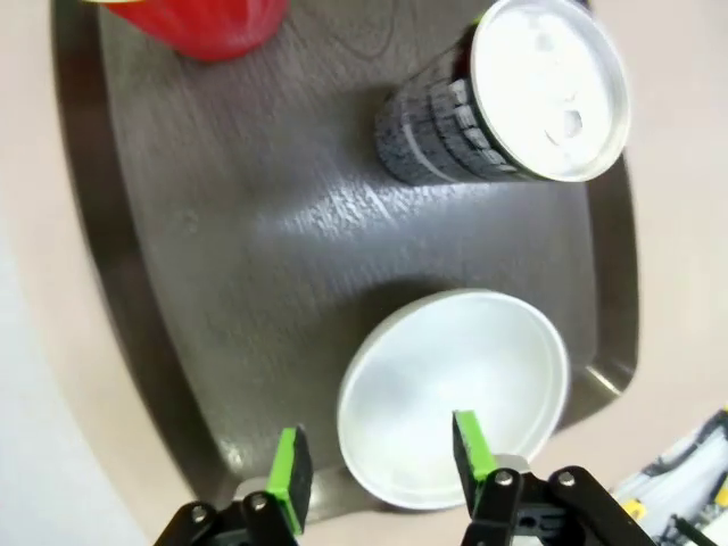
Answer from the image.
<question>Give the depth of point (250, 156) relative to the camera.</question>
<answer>17.6 cm</answer>
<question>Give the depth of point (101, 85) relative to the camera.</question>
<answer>15.0 cm</answer>
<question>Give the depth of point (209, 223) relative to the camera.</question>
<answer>17.9 cm</answer>
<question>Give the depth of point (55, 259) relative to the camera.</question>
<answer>16.5 cm</answer>
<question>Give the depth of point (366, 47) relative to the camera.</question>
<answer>17.4 cm</answer>
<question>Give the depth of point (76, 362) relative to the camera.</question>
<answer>18.0 cm</answer>
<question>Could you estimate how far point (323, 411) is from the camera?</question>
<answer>21.7 cm</answer>
